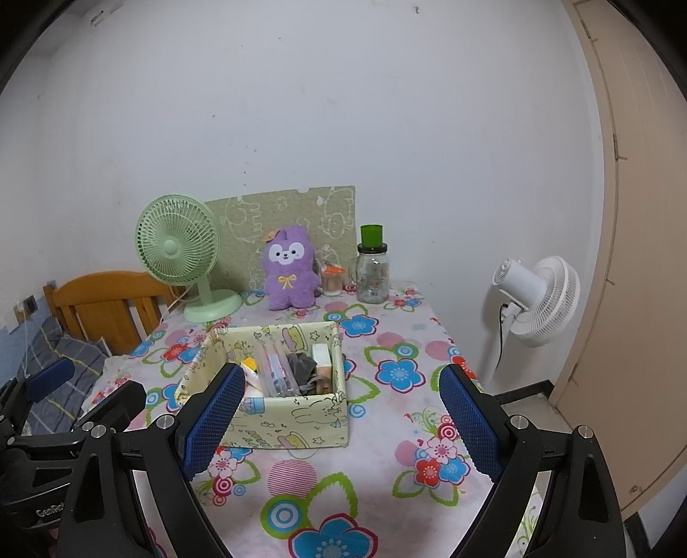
depth from camera for the purple plush animal at <292, 281>
Measure in centimetres. A rough figure will do. -> 63
Seen from the camera, which is farther off, the pale yellow cartoon-print box at <313, 421> or the white floor fan at <542, 293>? -> white floor fan
Set the gripper width for the purple plush animal at <292, 281>: how wide is it in centimetres? A rough figure will do. -> 12
Say how far the white floor fan at <542, 293> is from the pale yellow cartoon-print box at <313, 421>. Measure in centimetres. A rough figure will do. -> 70
